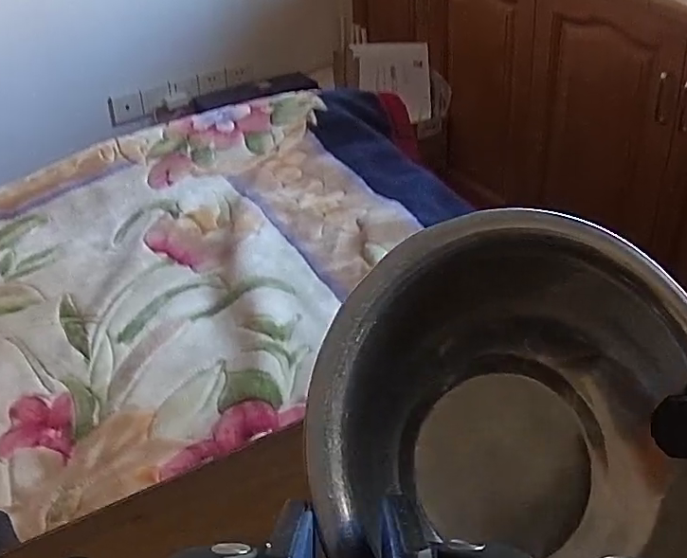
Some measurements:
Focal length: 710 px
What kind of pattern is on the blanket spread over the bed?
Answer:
Flowers and leaves
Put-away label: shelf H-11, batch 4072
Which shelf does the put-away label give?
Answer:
Shelf H-11
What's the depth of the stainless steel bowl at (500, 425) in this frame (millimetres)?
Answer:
202mm
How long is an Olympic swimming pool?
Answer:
50 metres
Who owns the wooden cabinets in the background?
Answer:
Can't tell from the photo
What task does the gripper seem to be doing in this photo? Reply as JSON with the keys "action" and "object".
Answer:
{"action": "gripping or holding", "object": "metal bowl"}
